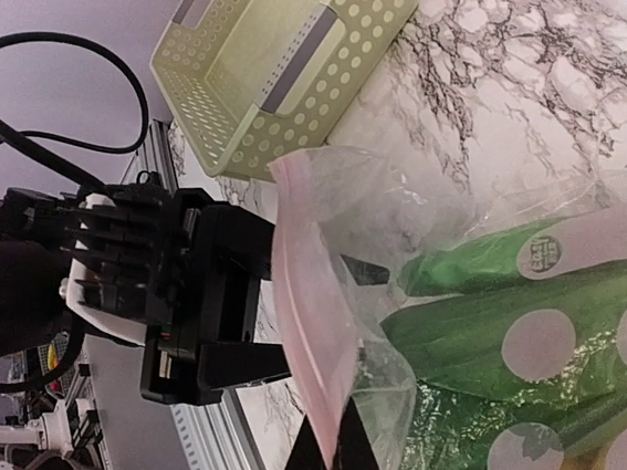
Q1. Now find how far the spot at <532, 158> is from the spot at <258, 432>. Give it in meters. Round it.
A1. 0.31 meters

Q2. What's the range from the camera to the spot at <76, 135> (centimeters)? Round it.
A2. 57 centimeters

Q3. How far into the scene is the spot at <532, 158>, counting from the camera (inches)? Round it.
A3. 8 inches

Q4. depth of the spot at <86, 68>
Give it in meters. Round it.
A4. 0.48 meters

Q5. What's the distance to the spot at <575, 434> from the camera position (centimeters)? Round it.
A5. 12 centimeters

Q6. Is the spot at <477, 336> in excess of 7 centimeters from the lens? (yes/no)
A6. Yes

